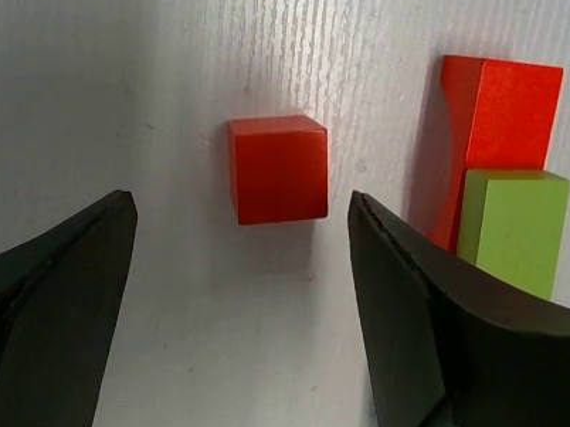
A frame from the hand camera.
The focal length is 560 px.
In the camera's view, which direction should the gripper travel to reach the green block at pixel (513,207), left or right?
right
Someone told to hand over the right one of the green block at pixel (513,207) and the red block at pixel (278,153), as seen in this photo, gives the green block at pixel (513,207). Was that wrong?
no
